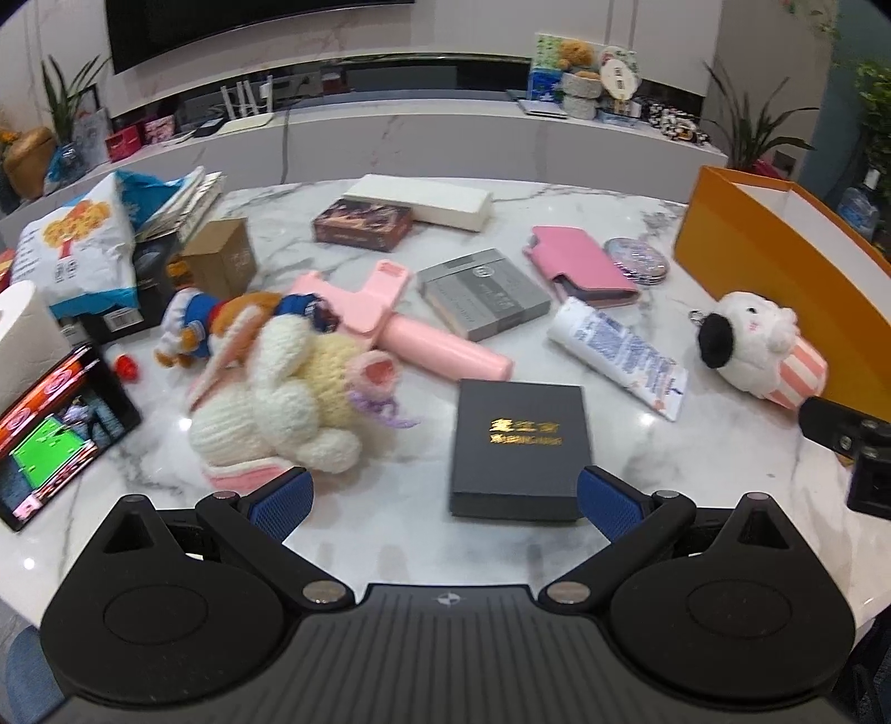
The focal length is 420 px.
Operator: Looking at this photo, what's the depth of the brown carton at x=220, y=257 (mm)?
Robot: 295 millimetres, roughly.
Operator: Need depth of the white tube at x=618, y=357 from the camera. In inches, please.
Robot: It's 10.8 inches away.
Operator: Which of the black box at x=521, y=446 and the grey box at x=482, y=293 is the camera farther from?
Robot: Farther: the grey box
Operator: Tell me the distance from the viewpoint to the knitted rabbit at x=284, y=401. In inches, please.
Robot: 7.2 inches.
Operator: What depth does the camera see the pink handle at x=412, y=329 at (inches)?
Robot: I'd say 10.9 inches.
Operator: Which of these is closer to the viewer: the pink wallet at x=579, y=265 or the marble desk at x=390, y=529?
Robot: The marble desk is closer.
